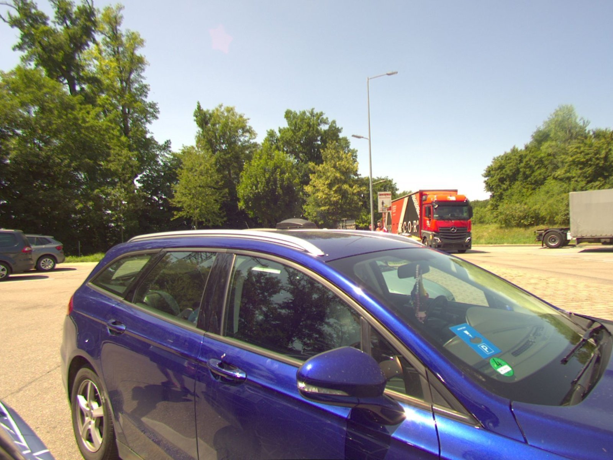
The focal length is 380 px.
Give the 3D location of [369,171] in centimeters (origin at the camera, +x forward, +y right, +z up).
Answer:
(2704, 449, 406)

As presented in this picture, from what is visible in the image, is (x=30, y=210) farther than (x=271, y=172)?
No

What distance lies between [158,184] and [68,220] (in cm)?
1219

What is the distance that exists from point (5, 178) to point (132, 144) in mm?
15258

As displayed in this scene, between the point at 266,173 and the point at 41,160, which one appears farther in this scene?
the point at 266,173

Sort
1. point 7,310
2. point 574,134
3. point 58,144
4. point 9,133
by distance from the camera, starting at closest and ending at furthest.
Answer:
point 7,310 < point 9,133 < point 58,144 < point 574,134

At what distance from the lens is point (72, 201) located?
81.8 feet

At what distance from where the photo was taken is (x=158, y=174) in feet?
126

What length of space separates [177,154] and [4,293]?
1613 inches

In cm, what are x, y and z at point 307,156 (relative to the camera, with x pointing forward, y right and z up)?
(7109, 23, 1329)

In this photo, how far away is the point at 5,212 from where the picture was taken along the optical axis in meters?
24.6

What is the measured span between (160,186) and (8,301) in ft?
97.5

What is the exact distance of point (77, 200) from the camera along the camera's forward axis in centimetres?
2509

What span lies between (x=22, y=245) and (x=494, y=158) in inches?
2076

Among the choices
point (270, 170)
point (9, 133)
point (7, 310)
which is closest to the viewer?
point (7, 310)

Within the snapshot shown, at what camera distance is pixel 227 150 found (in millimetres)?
48208

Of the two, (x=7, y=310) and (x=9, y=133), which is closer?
(x=7, y=310)

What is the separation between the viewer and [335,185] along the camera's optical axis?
24.5 metres

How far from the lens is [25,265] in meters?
13.3

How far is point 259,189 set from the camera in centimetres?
3416

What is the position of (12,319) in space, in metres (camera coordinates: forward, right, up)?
(6.98, -5.28, -1.55)

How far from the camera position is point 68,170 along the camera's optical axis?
2489 centimetres

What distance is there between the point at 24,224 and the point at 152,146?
64.1 feet
